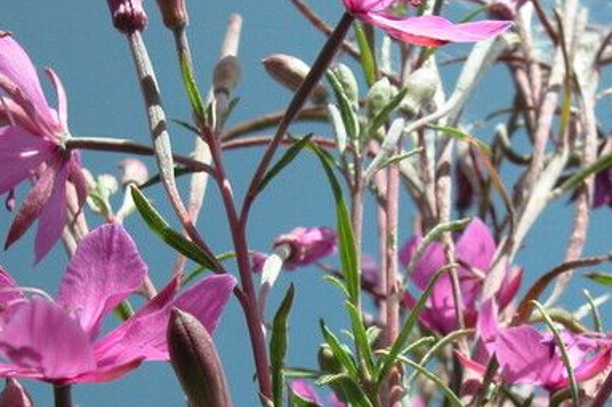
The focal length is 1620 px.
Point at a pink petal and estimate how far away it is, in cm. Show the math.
Pixel: (435, 29)
Edge pixels: (360, 16), (510, 27)
Span in pixels = sqrt((510 - 360)^2 + (27 - 16)^2) = 150 px
Actual span: about 1.6 cm
Depth = focal length * actual span / span in pixels = 1620 * 1.6 / 150 = 17.3 cm
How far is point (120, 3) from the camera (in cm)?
17.5
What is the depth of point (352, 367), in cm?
18.5
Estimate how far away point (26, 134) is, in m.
0.179
